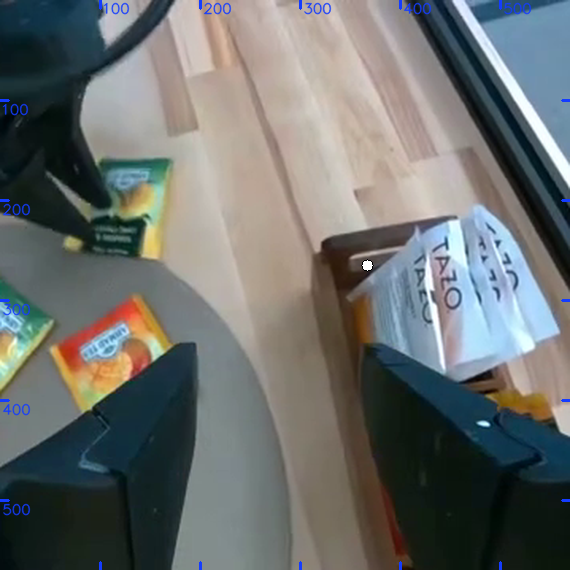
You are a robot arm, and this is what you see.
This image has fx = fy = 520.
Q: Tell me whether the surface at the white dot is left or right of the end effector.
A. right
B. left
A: A
